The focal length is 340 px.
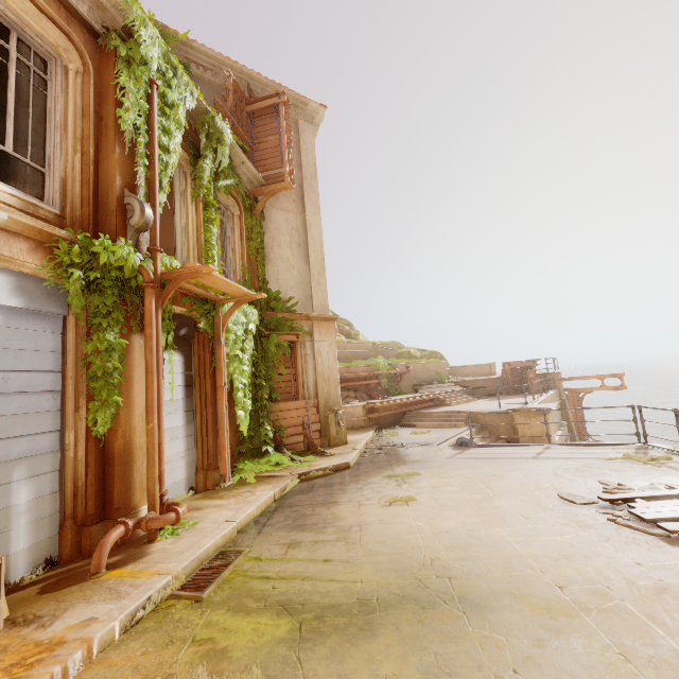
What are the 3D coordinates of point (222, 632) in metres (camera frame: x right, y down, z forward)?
(-1.12, 2.80, 3.25)

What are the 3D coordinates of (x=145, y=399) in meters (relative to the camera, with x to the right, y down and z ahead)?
(-3.03, 0.94, 5.32)

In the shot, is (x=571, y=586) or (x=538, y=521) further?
(x=538, y=521)

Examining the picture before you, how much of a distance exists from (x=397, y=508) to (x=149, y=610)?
3.84m

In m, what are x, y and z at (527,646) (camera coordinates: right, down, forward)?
(1.54, 2.51, 2.77)

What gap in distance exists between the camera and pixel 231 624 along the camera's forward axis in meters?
3.35

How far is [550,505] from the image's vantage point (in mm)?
5512

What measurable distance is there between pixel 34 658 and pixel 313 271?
1094 centimetres

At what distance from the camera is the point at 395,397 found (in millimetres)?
19109

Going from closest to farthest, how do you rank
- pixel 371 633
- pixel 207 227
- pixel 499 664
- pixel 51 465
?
pixel 499 664 → pixel 371 633 → pixel 51 465 → pixel 207 227

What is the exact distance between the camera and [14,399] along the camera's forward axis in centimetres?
432

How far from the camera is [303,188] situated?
41.7 ft

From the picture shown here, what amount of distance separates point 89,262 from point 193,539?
439cm

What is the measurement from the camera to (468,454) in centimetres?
938

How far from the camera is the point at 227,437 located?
806 cm

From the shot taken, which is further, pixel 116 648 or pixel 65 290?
pixel 65 290

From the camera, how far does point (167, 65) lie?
675 cm

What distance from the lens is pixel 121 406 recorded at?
530cm

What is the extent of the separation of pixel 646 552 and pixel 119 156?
30.7 ft

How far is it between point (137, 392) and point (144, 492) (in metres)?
1.65

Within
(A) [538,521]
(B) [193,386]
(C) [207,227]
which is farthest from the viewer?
(C) [207,227]

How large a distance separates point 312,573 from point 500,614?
209 cm

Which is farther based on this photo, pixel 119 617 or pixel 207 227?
pixel 207 227
